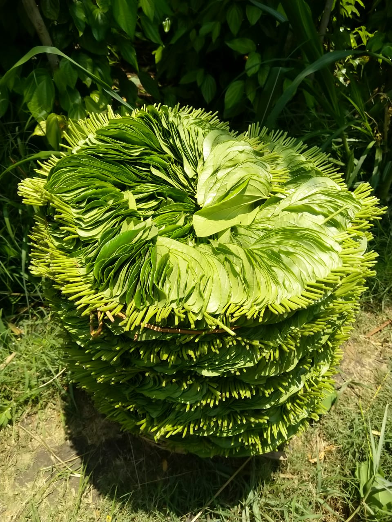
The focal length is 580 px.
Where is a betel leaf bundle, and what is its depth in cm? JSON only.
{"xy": [200, 275], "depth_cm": 66.2}
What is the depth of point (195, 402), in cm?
71.7
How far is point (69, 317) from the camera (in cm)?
72.0
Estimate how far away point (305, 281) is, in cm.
66.7
